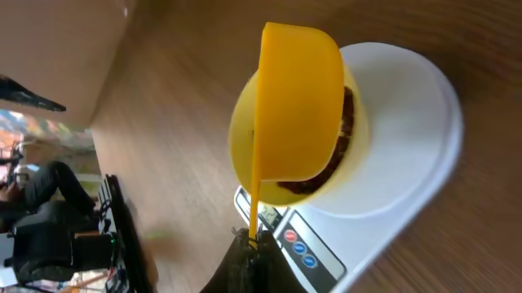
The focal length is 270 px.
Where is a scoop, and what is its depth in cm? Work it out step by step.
Location: (299, 78)
Opposite edges: (254, 130), (337, 137)
Size in the image = √((337 − 254)² + (137 − 130)²) = 83 px
True size ≈ 3.3 cm
Depth = focal length × true size ÷ size in the image = 270 × 3.3 ÷ 83 = 10.7 cm
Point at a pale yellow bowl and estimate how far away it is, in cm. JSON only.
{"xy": [276, 196], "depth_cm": 18.9}
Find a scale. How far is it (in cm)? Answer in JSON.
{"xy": [334, 231], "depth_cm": 21.7}
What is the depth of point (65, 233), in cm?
43.9
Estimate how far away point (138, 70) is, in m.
0.661
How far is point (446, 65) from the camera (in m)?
0.204
